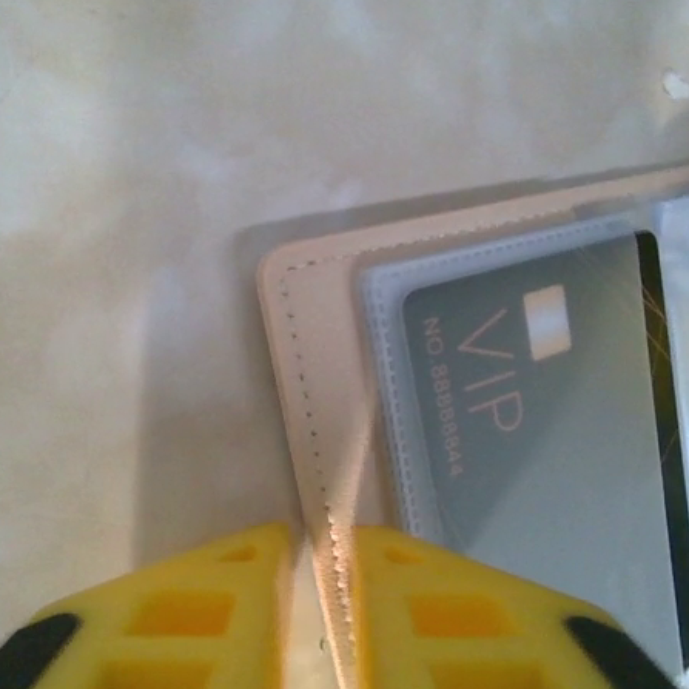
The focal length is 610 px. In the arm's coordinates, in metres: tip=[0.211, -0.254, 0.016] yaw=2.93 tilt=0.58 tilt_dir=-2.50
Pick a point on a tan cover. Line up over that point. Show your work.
Tan cover: at (305, 281)
Spot straight below the gripper: (319, 553)
Gap right in the image: about -0.003 m
Gap up in the image: about 0.042 m
Image right, in the arm's axes = (cos(yaw), sin(yaw)) = (cos(2.93), sin(2.93)) = (-0.978, 0.210)
Image up, in the arm's axes = (-sin(yaw), cos(yaw)) = (-0.210, -0.978)
Move = gap right * image right + gap up * image up = -0.003 * (-0.978, 0.210) + 0.042 * (-0.210, -0.978) = (-0.006, -0.042) m
Goal = tip + move = (0.211, -0.254) + (-0.006, -0.042) = (0.205, -0.296) m
Length of the move = sqrt((-0.006)^2 + (-0.042)^2) = 0.042 m
Lined up to begin with (within 0.02 m)? 0.042 >= 0.02, so no
